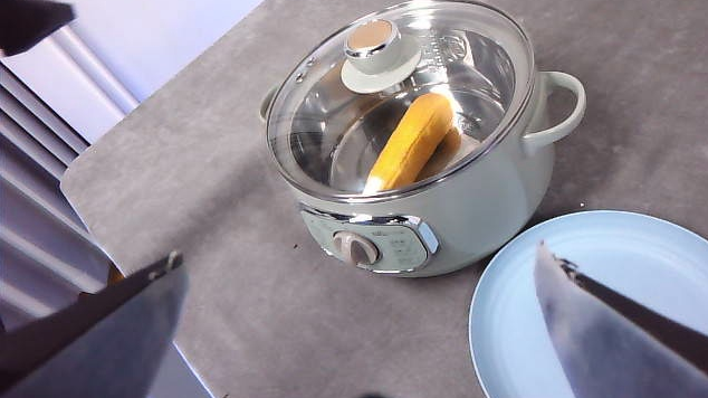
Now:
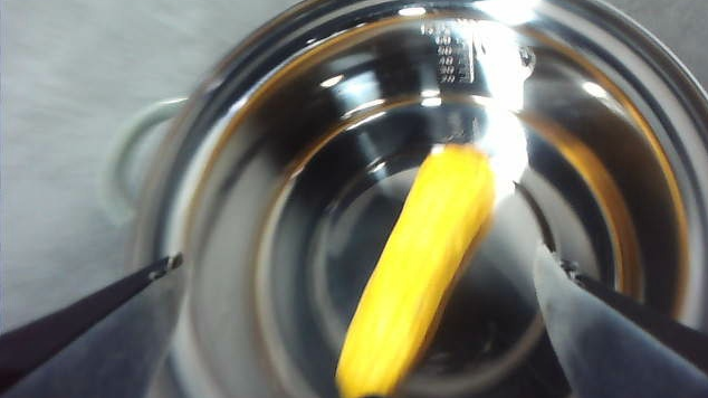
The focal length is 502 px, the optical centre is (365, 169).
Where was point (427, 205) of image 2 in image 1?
[411, 115]
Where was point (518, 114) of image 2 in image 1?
[466, 82]
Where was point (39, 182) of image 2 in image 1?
[206, 165]
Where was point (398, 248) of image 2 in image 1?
[396, 133]
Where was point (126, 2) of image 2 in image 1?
[263, 74]
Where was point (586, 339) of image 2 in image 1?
on the gripper
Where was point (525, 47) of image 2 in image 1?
[459, 41]
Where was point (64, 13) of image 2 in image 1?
[226, 83]
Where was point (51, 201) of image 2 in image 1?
[212, 173]
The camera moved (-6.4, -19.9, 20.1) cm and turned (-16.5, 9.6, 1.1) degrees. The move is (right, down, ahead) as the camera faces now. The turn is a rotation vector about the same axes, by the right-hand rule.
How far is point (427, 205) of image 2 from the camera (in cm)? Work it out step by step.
Same point in image 1: (411, 115)
Lens distortion: small
Without the rotation = (411, 115) rotated by (16.5, -9.6, -1.1) degrees = (324, -41)
Parallax in y = -41 − 205 = -246 px
Pixels from centre = -41 − 169 = -210 px
Depth = (focal length × move down − pixels from centre × move ahead) ÷ parallax = (502 × (-19.9) − (-210) × 20.1) ÷ (-246) = (-9989.8 − (-4221)) ÷ (-246) = -5768.8 ÷ (-246) = 23.5 cm
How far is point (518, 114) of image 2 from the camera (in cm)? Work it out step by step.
Same point in image 1: (466, 82)
Lens distortion: small
Without the rotation = (466, 82) rotated by (16.5, -9.6, -1.1) degrees = (382, -78)
Parallax in y = -78 − 114 = -192 px
Pixels from centre = -78 − 169 = -247 px
Depth = (focal length × move down − pixels from centre × move ahead) ÷ parallax = (502 × (-19.9) − (-247) × 20.1) ÷ (-192) = (-9989.8 − (-4964.7)) ÷ (-192) = -5025.1 ÷ (-192) = 26.2 cm
